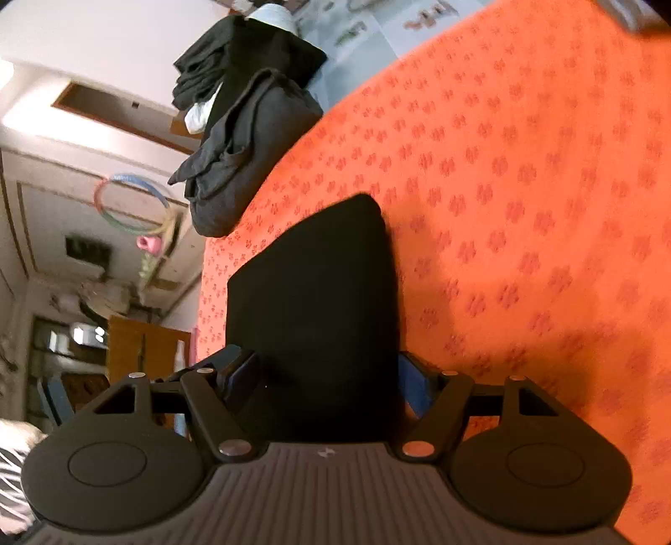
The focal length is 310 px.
distance camera the point at [480, 169]
Give it in cm.
Answer:
I'd say 15.3 cm.
Which is at less depth: the point at [495, 327] or the point at [273, 227]?
Answer:
Should be the point at [495, 327].
Tell which is farther away: the point at [116, 285] or the point at [399, 419].
Answer:
That's the point at [116, 285].
Work out how far the point at [67, 229] is from the camera's viewpoint. Give it in cm.
Answer:
Estimated at 265.5 cm.
Estimate the distance from the camera to the point at [552, 258]. Give it in cm.
Answer:
Estimated at 11.5 cm.
Kindly provide the distance between the point at [67, 229] and the point at [116, 285]. Give it in cm.
Answer:
Looks like 134.2 cm.
